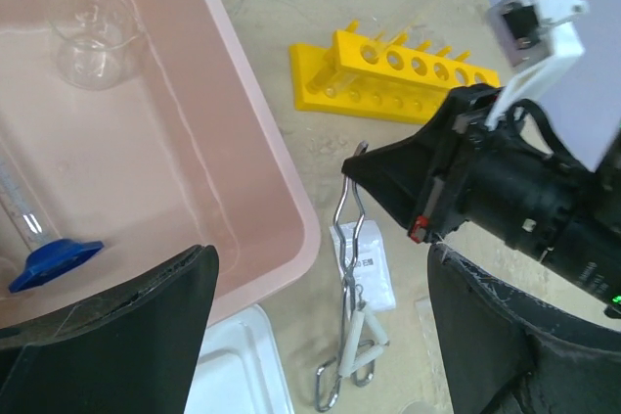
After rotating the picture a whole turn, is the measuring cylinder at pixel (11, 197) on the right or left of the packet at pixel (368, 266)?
left
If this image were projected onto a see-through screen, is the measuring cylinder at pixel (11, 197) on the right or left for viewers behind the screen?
right
